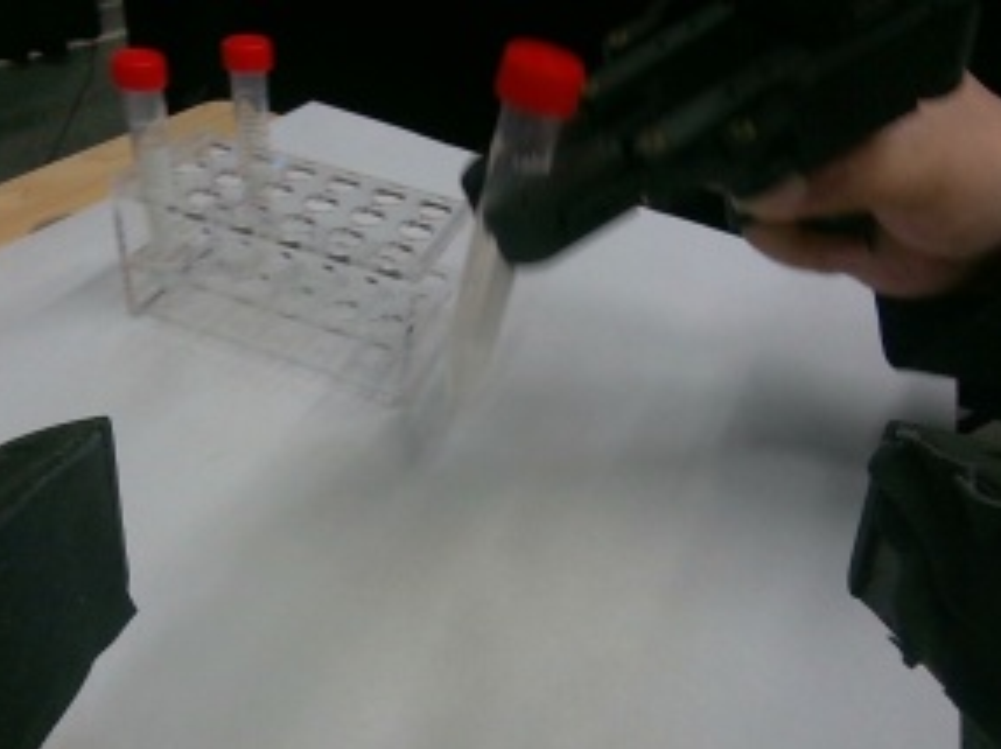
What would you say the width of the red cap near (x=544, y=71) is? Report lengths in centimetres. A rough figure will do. 2 centimetres
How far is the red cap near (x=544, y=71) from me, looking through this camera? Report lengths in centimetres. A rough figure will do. 19 centimetres
